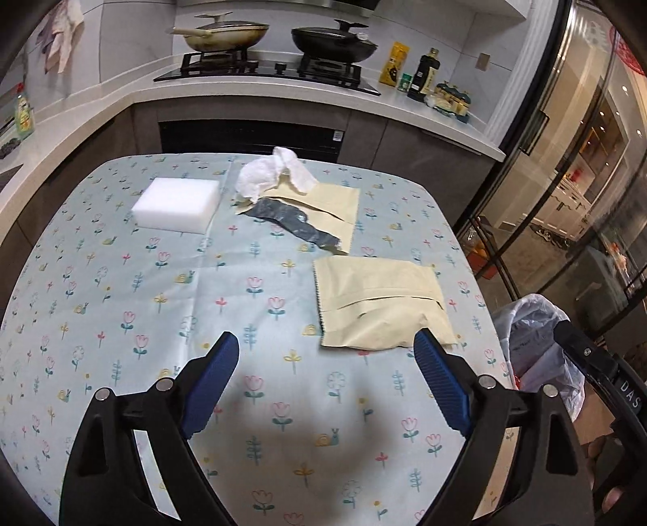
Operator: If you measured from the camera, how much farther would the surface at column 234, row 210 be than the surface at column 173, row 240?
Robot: The surface at column 234, row 210 is farther by 47 mm.
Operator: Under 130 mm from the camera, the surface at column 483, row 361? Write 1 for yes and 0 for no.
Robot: 0
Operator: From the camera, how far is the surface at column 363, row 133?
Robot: The camera is 686 mm from the surface at column 363, row 133.
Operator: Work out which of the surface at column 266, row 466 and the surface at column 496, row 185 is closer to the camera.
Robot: Pretty sure it's the surface at column 266, row 466.
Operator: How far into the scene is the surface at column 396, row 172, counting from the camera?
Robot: Around 809 mm.
